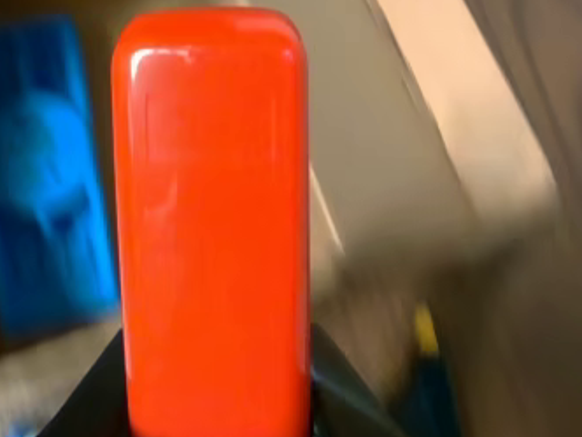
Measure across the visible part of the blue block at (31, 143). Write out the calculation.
Actual size ≈ 14.5 cm
Edge pixels: (14, 25), (59, 327)
Size in pixels = √((59 − 14)² + (327 − 25)²) = 305 px
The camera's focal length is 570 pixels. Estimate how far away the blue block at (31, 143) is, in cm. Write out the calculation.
Distance = focal length × actual size ÷ size in pixels = 570 × 14.5 ÷ 305 = 27.1 cm
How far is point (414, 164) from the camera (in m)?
0.256
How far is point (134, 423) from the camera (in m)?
0.068
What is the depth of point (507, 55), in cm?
33.1
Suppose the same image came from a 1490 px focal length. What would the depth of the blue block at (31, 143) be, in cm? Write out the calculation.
Distance = focal length × actual size ÷ size in pixels = 1490 × 14.5 ÷ 305 = 70.8 cm
